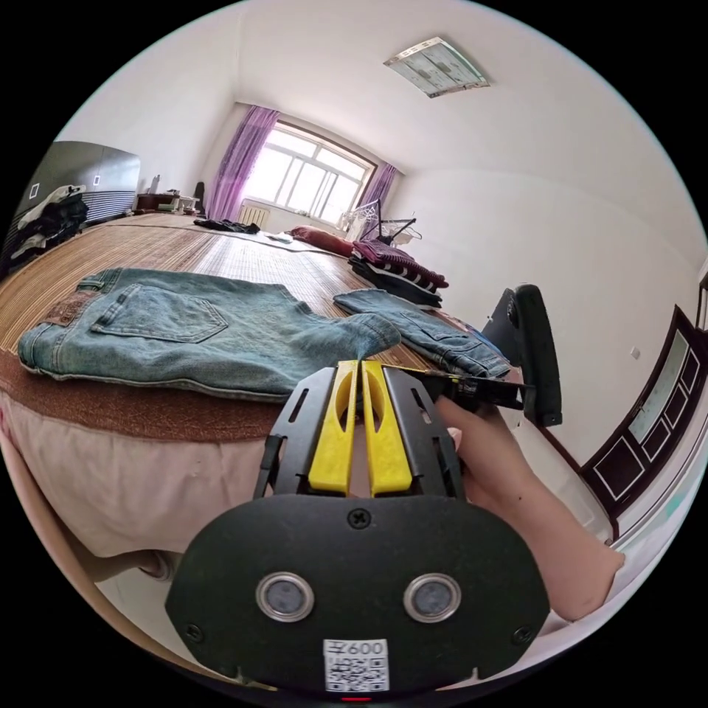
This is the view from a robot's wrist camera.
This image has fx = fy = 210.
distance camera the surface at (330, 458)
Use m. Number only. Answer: 0.070
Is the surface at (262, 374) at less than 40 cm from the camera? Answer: yes
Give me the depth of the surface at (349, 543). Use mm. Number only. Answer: 40
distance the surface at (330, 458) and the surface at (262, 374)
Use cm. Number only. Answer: 18.8
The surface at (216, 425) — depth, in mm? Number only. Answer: 181
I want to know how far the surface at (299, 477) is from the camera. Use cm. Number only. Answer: 6.2
